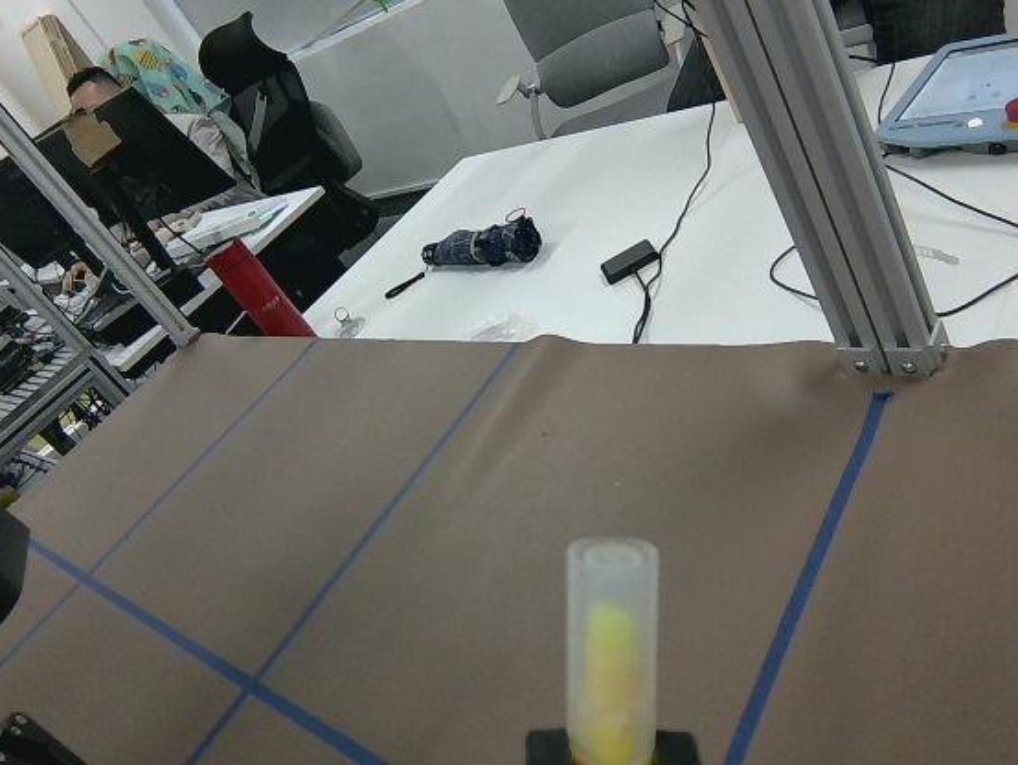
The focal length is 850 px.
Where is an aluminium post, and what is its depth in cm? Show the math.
Location: (814, 159)
Opposite edges: (752, 143), (859, 96)
Apparent size = sqrt((859 - 752)^2 + (143 - 96)^2) = 117 px
Physical size: about 6.6 cm
Depth = focal length * physical size / apparent size = 850 * 6.6 / 117 = 47.9 cm
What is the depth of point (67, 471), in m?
1.258
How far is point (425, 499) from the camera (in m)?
0.754
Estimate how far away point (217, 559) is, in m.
0.849
